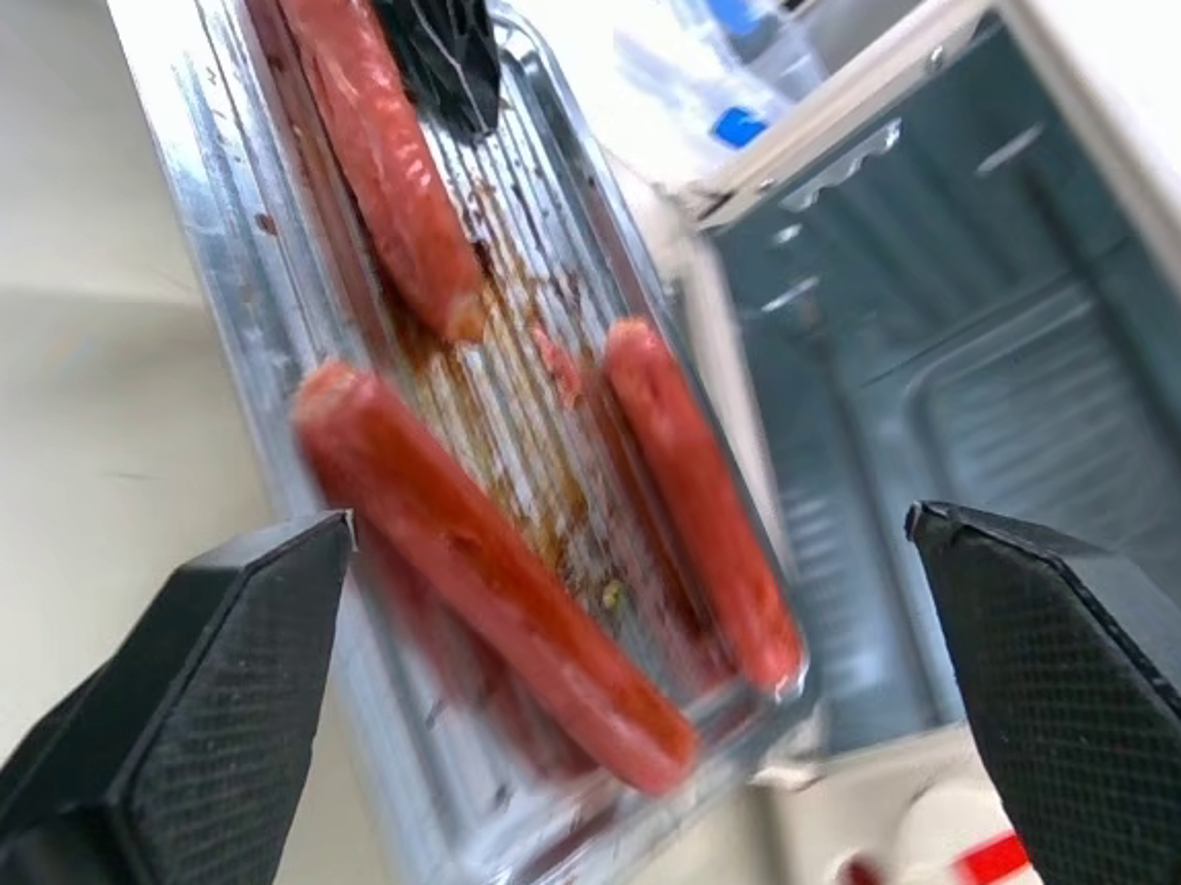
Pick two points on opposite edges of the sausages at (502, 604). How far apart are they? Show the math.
Real size: about 10.6 cm
Opposite edges: (305, 382), (668, 792)
Size in the image = sqrt((668 - 305)^2 + (792 - 382)^2) = 548 px
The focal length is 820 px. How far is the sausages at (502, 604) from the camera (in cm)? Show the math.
Distance = focal length * real size / size in the image = 820 * 10.6 / 548 = 15.9 cm
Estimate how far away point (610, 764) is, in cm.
15.7
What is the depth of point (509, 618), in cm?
14.7
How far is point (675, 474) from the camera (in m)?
0.22
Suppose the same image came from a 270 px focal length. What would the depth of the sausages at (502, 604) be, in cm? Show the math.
Distance = focal length * real size / size in the image = 270 * 10.6 / 548 = 5.2 cm
